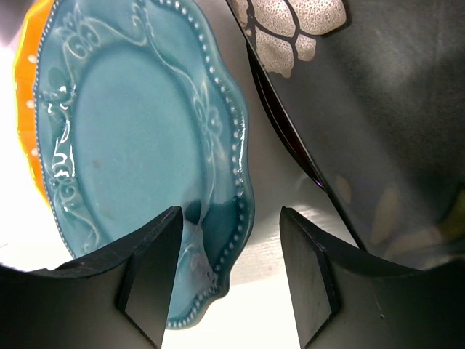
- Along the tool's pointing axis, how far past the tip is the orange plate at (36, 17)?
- Along the tool axis, the orange plate at (36, 17) sits beyond the tool tip by 13 cm.
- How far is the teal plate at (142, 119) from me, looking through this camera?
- Measured from the camera, the teal plate at (142, 119) is 17 cm away.
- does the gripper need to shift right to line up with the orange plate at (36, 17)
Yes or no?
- No.
